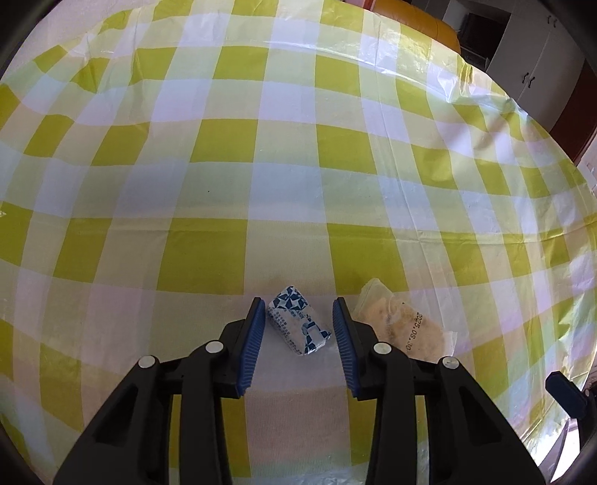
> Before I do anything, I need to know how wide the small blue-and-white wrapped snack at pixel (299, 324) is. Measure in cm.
2 cm
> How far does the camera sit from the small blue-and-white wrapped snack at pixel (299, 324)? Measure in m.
0.11 m
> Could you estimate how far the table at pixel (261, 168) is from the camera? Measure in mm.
178 mm
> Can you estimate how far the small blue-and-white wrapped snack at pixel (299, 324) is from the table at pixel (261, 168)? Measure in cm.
13 cm
